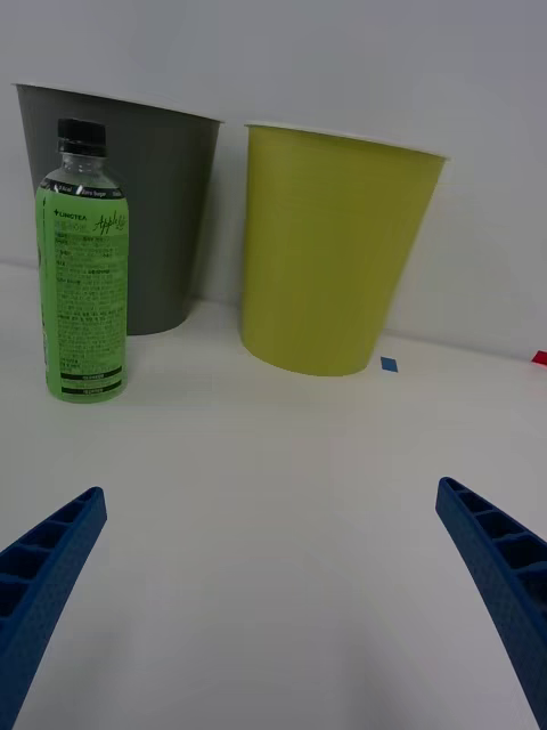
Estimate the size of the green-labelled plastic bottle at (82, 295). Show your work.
Actual size ≈ 20.2 cm
Edges: (82, 120), (82, 402)
Size in pixels = 402 - 120 = 282 px
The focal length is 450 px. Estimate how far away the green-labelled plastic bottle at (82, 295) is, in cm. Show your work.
Distance from the camera = focal length * actual size / size in pixels = 450 * 20.2 / 282 = 32.2 cm
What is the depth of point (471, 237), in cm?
56.9
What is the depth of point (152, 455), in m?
0.319
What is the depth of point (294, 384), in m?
0.453
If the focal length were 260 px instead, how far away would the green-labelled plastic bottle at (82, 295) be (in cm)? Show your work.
Distance from the camera = focal length * actual size / size in pixels = 260 * 20.2 / 282 = 18.6 cm
